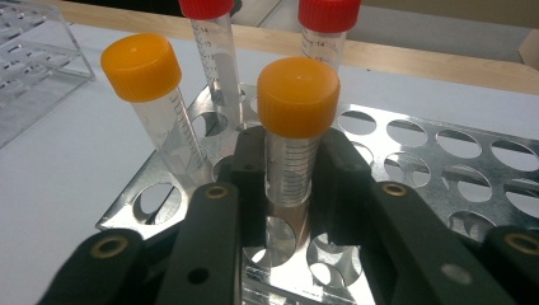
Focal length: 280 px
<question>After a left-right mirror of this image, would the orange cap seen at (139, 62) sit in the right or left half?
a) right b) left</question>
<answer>a) right</answer>
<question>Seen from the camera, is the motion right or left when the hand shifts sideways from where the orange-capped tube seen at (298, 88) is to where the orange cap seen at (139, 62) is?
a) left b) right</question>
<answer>a) left</answer>
